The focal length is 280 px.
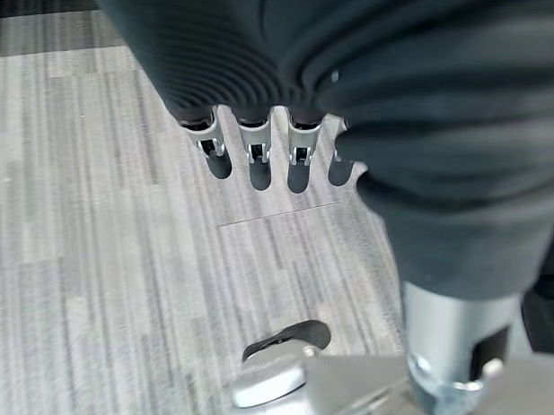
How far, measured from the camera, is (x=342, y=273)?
0.599m

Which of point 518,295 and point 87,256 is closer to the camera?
point 518,295

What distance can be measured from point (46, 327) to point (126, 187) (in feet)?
0.935

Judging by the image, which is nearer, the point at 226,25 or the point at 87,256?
the point at 226,25

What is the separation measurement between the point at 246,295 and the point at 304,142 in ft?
1.503

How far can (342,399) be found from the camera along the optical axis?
0.583 ft

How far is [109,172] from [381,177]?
25.76 inches

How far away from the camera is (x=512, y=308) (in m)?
0.062

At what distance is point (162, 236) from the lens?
0.572 metres

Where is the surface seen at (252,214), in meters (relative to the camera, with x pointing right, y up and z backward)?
(-0.052, -0.017, -0.616)

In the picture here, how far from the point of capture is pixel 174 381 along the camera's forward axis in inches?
19.15

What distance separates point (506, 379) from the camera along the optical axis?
4.63 inches

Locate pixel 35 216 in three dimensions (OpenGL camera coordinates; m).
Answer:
(-0.456, -0.018, -0.548)

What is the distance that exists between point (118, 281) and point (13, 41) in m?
0.613

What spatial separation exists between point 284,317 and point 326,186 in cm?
31.4

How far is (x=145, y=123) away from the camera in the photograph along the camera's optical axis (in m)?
0.653

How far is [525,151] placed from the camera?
43 mm

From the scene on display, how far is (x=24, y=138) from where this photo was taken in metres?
0.596

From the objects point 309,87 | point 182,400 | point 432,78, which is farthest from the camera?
point 182,400

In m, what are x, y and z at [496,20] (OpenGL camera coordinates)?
(0.029, 0.025, -0.037)

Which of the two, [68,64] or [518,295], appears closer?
[518,295]

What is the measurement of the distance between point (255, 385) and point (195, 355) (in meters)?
0.320

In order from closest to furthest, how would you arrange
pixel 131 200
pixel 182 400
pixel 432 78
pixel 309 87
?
pixel 432 78
pixel 309 87
pixel 182 400
pixel 131 200
